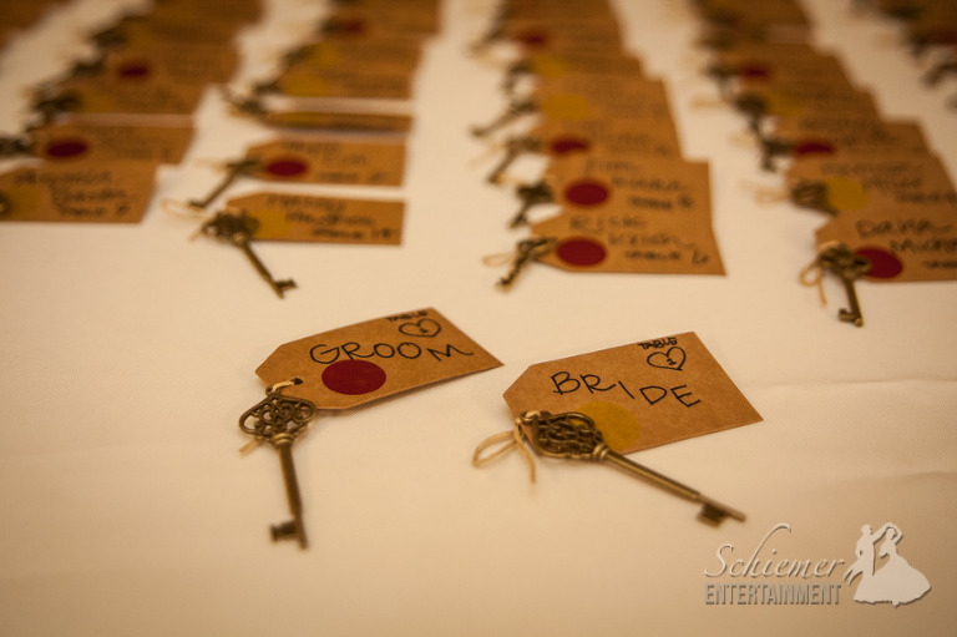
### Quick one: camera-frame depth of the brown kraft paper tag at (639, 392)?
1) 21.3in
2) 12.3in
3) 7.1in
2

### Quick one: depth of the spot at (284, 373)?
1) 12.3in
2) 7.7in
1

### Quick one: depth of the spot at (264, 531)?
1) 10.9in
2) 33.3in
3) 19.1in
1

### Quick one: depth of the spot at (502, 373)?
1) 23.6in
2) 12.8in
2

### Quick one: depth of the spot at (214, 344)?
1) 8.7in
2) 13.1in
2

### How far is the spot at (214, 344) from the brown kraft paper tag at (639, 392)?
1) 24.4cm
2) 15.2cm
2

